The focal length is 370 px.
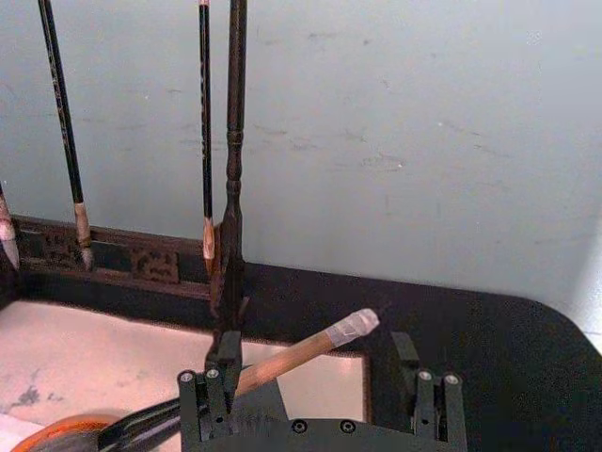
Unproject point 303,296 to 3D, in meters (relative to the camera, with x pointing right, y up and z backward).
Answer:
(0.005, -0.085, -0.451)

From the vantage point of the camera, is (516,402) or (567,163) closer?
(516,402)

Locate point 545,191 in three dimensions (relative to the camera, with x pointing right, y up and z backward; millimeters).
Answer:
(284, 40, -424)

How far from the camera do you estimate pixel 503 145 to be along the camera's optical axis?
412mm

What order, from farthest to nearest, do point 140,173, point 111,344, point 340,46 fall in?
point 140,173, point 340,46, point 111,344

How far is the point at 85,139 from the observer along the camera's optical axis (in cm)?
48.7

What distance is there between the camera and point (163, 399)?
30.3 cm

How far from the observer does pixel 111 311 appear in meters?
0.393

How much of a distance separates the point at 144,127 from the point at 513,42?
42.8 centimetres

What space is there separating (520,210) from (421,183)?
12.1cm

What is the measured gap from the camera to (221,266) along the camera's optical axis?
0.318m

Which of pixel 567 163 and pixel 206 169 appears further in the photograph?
pixel 567 163

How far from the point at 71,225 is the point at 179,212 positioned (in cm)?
17.6

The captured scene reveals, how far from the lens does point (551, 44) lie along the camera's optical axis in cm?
36.7

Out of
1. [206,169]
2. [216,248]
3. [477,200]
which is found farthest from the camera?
[477,200]

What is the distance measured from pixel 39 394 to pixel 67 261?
0.389 ft

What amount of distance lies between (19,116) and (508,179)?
24.54 inches

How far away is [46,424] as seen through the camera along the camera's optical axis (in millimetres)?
278

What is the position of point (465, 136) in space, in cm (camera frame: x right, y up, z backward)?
(18.6, 10.1, -41.4)

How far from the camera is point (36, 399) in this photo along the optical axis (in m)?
0.296

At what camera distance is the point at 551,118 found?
39.3cm

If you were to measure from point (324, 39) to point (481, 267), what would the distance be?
1.108 feet

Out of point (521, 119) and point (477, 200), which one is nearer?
point (521, 119)
